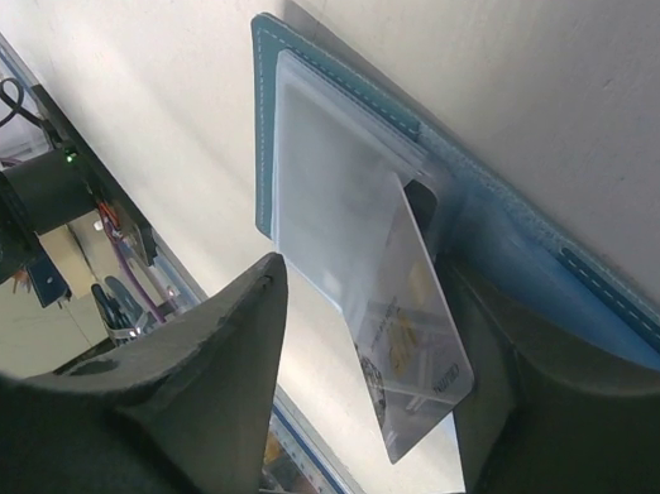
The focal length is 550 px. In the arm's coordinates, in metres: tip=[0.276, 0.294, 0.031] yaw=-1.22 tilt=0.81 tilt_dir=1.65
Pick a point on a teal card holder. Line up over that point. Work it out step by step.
Teal card holder: pixel (487, 212)
Going straight down, the gripper lands at: (369, 257)
Offset right in the picture ~ 0.029 m
Offset up in the picture ~ 0.029 m
Picture right, in the arm's axes = (cos(yaw), sin(yaw)) = (cos(-1.22), sin(-1.22)) = (0.344, -0.939)
Picture up, in the arm's axes = (-sin(yaw), cos(yaw)) = (0.939, 0.344)
Move = offset right * picture right + offset up * picture up = 0.029 * (0.344, -0.939) + 0.029 * (0.939, 0.344) = (0.037, -0.017) m
Goal = tip + move = (0.276, 0.294) + (0.037, -0.017) = (0.313, 0.277) m
Length of the move = sqrt(0.037**2 + (-0.017)**2) = 0.041 m
Lined up to begin with (within 0.02 m)? 0.041 >= 0.02, so no
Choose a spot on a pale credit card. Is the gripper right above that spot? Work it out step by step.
Pale credit card: pixel (411, 332)
Going straight down, the gripper lands at: (369, 257)
Offset right in the picture ~ 0.024 m
Offset up in the picture ~ -0.001 m
Picture right, in the arm's axes = (cos(yaw), sin(yaw)) = (cos(-1.22), sin(-1.22)) = (0.344, -0.939)
Picture up, in the arm's axes = (-sin(yaw), cos(yaw)) = (0.939, 0.344)
Move = offset right * picture right + offset up * picture up = 0.024 * (0.344, -0.939) + (-0.001) * (0.939, 0.344) = (0.007, -0.023) m
Goal = tip + move = (0.276, 0.294) + (0.007, -0.023) = (0.283, 0.271) m
Length of the move = sqrt(0.007**2 + (-0.023)**2) = 0.024 m
Lined up (within 0.02 m)? 0.024 >= 0.02, so no
